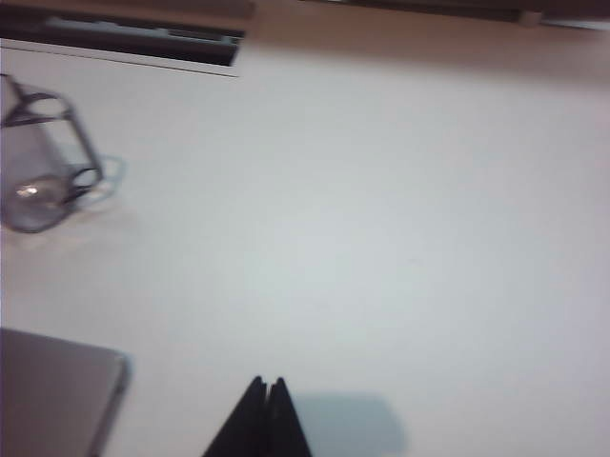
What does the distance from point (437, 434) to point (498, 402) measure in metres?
0.046

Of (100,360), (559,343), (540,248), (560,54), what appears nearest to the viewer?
(100,360)

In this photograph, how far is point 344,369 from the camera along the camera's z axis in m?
0.290

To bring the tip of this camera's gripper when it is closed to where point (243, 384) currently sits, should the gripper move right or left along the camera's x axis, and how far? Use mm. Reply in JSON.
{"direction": "left", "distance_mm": 35}

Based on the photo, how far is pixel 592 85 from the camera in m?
0.442

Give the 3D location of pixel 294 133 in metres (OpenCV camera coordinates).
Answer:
(-0.016, -0.088, 0.409)

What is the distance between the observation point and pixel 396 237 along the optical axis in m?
0.346

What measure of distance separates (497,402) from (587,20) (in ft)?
1.518

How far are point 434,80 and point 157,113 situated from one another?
11.03 inches

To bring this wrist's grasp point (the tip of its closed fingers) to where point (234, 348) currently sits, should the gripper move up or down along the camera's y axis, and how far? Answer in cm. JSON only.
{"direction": "down", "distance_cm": 4.7}

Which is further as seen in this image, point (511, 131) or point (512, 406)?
point (511, 131)

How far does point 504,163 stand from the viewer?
1.267 feet

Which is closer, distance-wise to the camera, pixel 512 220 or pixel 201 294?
pixel 201 294

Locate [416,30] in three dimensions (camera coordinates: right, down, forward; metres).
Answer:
(0.121, -0.223, 0.494)

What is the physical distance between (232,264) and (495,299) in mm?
197

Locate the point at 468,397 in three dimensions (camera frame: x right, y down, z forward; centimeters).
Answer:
(10.1, 10.9, 27.9)

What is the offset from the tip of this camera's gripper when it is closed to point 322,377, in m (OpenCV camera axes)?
(0.017, 0.062, 0.191)

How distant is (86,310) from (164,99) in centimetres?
22.5

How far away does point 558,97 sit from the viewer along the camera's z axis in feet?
1.416

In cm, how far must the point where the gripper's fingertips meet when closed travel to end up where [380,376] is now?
20.8

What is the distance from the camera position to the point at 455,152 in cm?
39.4

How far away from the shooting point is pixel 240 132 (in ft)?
1.346

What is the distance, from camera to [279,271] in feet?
1.083

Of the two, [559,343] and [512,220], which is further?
[512,220]

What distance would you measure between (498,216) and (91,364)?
0.316m

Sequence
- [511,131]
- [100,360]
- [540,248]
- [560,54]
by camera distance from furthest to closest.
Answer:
1. [560,54]
2. [511,131]
3. [540,248]
4. [100,360]

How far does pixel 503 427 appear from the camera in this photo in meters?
0.269
